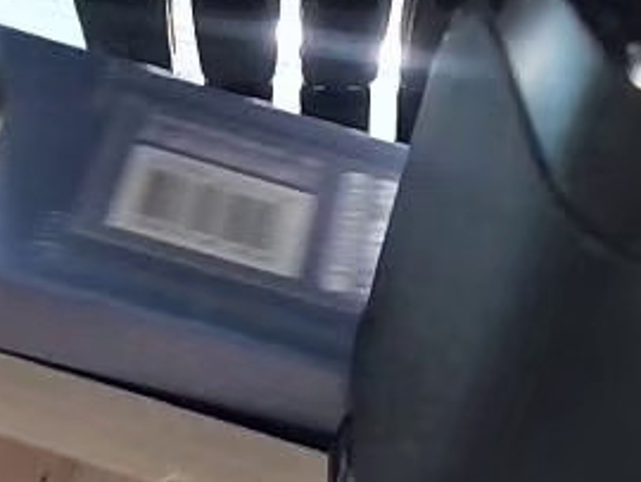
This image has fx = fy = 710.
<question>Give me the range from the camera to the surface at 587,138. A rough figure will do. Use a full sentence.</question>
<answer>The distance from the camera to the surface at 587,138 comes out to 46 mm.</answer>
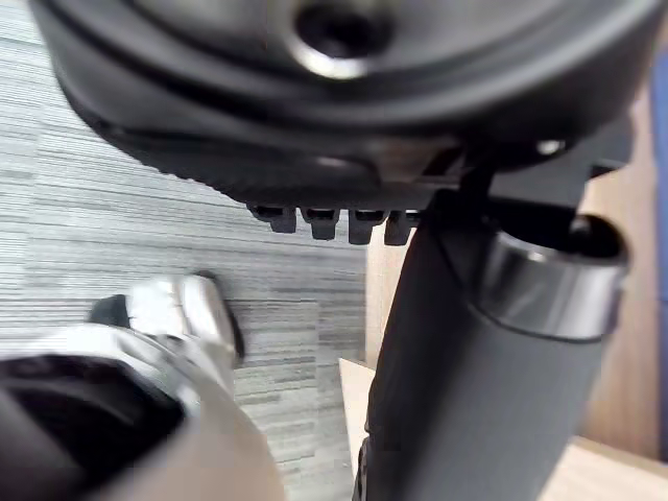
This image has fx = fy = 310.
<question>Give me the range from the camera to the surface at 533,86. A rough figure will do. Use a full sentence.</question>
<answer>The distance from the camera to the surface at 533,86 comes out to 38 mm.</answer>
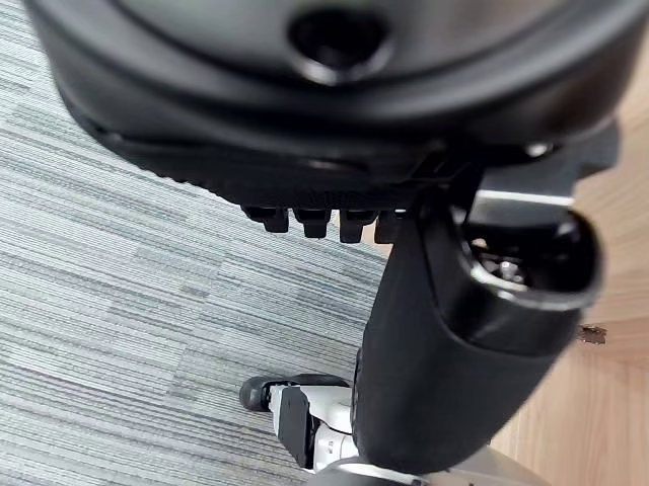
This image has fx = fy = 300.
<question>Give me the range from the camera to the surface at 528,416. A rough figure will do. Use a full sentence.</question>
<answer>The distance from the camera to the surface at 528,416 comes out to 571 mm.</answer>
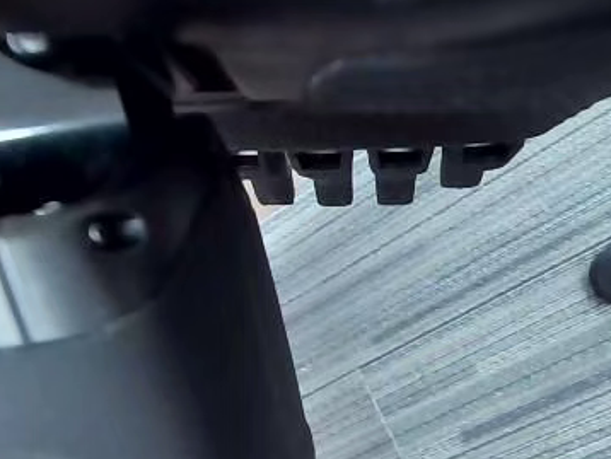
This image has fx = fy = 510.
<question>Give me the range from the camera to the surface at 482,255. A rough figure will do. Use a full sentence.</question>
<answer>The distance from the camera to the surface at 482,255 comes out to 591 mm.</answer>
